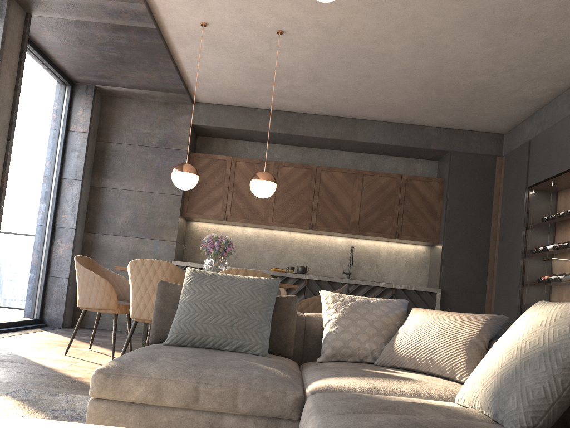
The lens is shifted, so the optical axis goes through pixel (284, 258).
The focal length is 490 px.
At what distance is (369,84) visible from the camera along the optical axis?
212 inches

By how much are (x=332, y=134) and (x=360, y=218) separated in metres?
1.15

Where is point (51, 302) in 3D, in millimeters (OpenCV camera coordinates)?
(-2805, 525, 5906)

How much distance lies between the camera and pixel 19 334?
4948 mm

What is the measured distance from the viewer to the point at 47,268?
19.4 feet

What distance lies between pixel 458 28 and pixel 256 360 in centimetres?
346

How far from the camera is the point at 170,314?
104 inches

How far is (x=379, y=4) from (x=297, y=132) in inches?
102

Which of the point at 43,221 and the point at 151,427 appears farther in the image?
the point at 43,221

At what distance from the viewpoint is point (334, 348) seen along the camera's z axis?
2.51 metres

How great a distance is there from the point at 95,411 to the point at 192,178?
2727 millimetres

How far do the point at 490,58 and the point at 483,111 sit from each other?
129 centimetres

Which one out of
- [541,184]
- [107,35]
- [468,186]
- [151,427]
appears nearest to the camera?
[151,427]

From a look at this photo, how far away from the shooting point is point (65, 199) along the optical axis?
5992 millimetres

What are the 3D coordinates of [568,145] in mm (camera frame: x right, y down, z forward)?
(2814, -1124, 4877)

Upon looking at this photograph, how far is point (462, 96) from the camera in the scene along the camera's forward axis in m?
5.42

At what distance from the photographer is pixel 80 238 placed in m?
6.23

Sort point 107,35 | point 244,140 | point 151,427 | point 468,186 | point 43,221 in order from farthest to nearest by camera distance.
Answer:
point 244,140, point 468,186, point 43,221, point 107,35, point 151,427

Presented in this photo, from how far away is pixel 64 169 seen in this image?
602 cm

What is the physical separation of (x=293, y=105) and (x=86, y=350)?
379cm

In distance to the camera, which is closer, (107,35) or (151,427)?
(151,427)

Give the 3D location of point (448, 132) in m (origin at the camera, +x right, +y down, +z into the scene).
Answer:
(2.14, -1.65, 6.41)

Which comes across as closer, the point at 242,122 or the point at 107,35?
the point at 107,35
